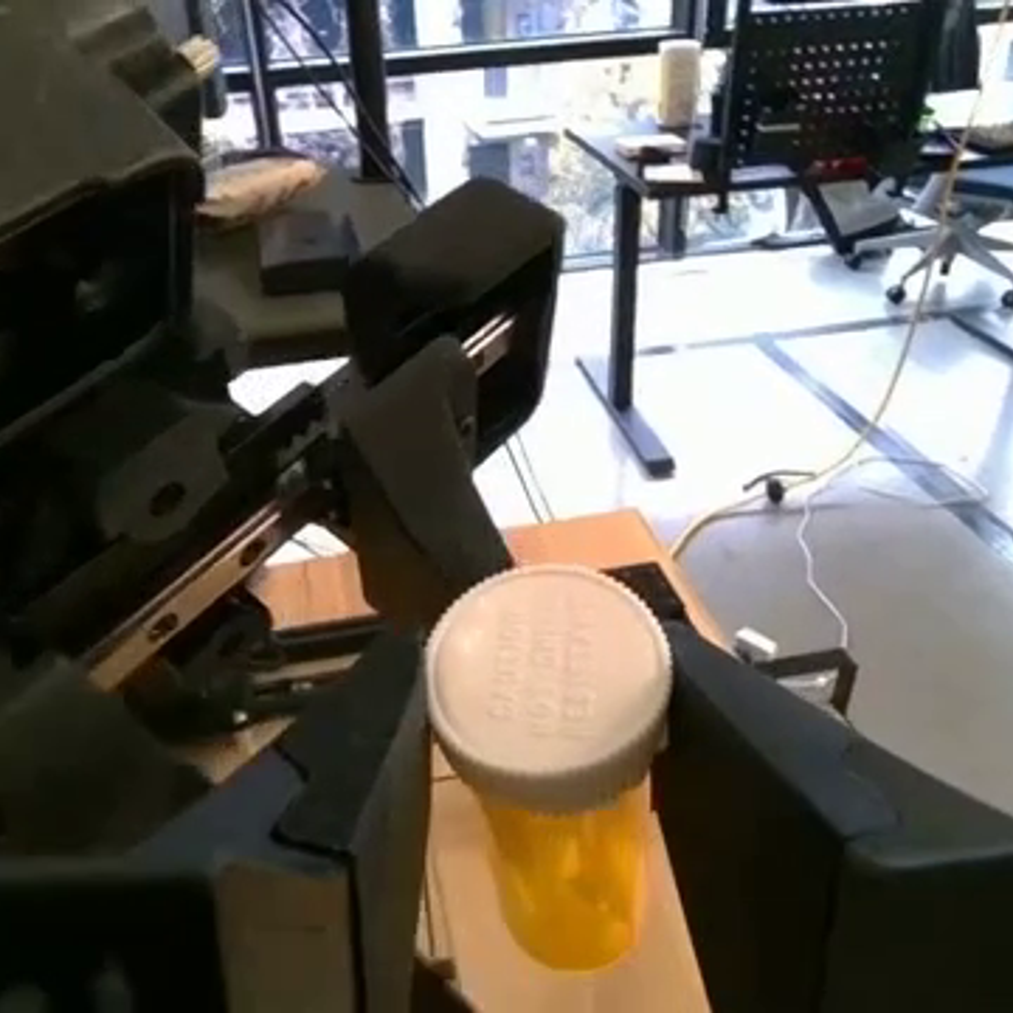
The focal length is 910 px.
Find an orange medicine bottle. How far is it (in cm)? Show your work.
Pixel: (547, 648)
Edge pixels: (454, 768), (648, 768)
Size in the image = 648 - 454 = 194 px
True size: about 1.9 cm
Depth = focal length * true size / size in the image = 910 * 1.9 / 194 = 8.9 cm
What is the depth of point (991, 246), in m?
3.408
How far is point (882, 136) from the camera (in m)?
2.071
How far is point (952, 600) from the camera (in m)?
2.008
